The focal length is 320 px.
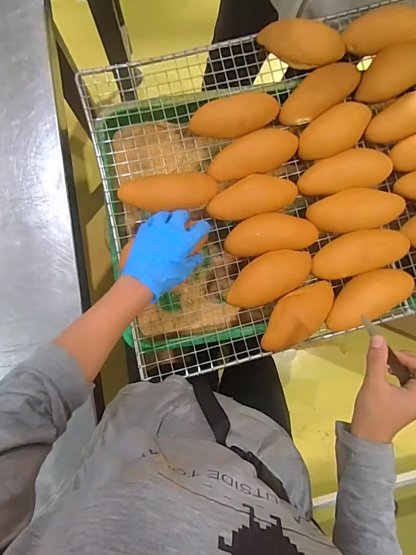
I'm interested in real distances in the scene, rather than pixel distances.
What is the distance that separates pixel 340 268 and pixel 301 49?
0.372 metres

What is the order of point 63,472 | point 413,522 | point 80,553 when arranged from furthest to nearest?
point 413,522, point 63,472, point 80,553

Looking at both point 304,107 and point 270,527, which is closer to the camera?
point 270,527

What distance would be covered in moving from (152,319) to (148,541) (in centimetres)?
40.4

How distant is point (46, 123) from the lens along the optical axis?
20.25 inches

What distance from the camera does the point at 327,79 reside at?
1.716ft

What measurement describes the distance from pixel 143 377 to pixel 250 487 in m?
0.261

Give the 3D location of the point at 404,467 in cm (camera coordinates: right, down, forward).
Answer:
(81.9, 78.9, 135.1)

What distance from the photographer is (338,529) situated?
1.172ft

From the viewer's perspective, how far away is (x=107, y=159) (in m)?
0.540

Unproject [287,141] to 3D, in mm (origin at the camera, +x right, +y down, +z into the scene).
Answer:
(130, -223, 531)

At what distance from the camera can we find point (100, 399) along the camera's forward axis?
501 mm

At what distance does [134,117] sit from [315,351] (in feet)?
3.678

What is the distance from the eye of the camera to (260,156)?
535 millimetres

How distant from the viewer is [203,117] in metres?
0.539

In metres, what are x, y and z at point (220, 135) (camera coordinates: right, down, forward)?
(0.021, -0.239, 0.547)

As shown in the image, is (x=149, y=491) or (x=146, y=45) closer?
(x=149, y=491)

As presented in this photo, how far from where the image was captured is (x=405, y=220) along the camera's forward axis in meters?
0.540

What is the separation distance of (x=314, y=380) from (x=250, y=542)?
1.205 meters

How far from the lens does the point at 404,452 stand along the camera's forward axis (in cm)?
134.6

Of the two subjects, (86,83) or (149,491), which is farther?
(86,83)

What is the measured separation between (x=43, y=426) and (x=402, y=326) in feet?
5.232

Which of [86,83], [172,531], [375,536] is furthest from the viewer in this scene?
[86,83]
